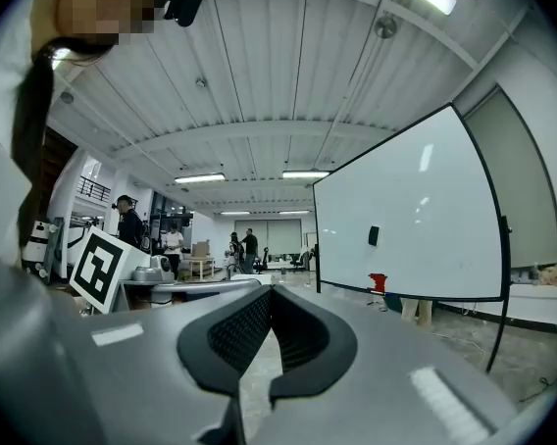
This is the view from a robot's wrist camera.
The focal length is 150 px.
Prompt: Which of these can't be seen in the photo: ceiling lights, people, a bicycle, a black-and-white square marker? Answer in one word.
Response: Bicycle

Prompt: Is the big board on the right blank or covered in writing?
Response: Blank

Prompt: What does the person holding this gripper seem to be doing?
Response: Unclear; the gripper isn't holding anything

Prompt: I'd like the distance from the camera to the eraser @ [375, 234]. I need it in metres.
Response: ~0.7 m

